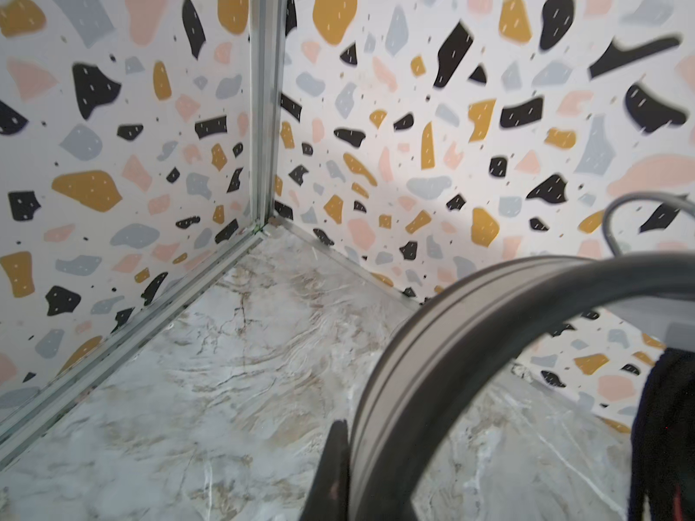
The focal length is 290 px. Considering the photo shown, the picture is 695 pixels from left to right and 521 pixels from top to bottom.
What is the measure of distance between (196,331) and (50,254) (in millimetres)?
167

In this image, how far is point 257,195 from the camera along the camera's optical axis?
56.3 centimetres

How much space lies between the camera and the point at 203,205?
473mm

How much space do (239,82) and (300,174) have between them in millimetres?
153

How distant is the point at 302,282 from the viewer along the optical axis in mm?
505

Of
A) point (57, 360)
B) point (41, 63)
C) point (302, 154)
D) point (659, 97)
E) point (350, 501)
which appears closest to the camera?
point (350, 501)

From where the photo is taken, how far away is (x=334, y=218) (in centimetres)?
54.8

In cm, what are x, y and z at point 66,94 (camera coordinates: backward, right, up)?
(-26.9, -23.8, 13.2)

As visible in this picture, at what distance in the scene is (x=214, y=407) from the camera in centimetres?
36.1

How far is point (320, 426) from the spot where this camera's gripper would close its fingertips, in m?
0.321

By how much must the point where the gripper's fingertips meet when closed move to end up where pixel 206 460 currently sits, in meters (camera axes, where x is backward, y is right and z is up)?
(-0.236, -0.162, -0.156)

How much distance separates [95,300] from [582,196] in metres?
0.615

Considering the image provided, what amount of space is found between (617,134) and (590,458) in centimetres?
45.4

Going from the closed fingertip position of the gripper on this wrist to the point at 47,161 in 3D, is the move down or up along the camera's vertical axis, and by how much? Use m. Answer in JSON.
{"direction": "up", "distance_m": 0.138}

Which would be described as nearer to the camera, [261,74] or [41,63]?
[41,63]

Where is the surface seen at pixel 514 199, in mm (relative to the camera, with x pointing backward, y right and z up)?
(-379, 223, 75)

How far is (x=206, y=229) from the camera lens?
0.505 meters

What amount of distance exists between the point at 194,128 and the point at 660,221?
570mm

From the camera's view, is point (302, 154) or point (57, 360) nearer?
point (57, 360)

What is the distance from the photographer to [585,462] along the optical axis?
1.407ft

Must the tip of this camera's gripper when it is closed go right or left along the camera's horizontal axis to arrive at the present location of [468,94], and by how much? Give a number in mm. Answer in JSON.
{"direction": "right", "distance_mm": 138}

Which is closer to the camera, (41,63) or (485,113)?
(41,63)

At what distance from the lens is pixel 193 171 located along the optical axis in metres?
0.424

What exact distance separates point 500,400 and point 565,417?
0.125m

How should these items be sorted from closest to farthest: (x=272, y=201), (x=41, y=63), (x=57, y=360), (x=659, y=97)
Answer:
(x=41, y=63) < (x=659, y=97) < (x=57, y=360) < (x=272, y=201)

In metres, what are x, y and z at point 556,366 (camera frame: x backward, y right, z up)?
(-0.495, 0.374, -0.177)

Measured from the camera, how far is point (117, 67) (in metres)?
0.291
